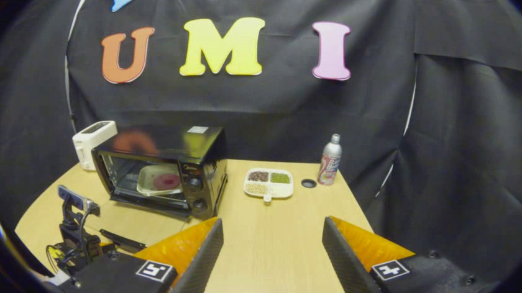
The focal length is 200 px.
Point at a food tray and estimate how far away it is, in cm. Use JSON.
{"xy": [274, 189], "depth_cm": 59.6}
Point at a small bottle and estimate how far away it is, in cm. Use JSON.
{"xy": [332, 151], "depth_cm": 60.2}
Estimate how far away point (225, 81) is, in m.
0.746
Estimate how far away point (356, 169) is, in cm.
89.1
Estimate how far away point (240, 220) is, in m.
0.474
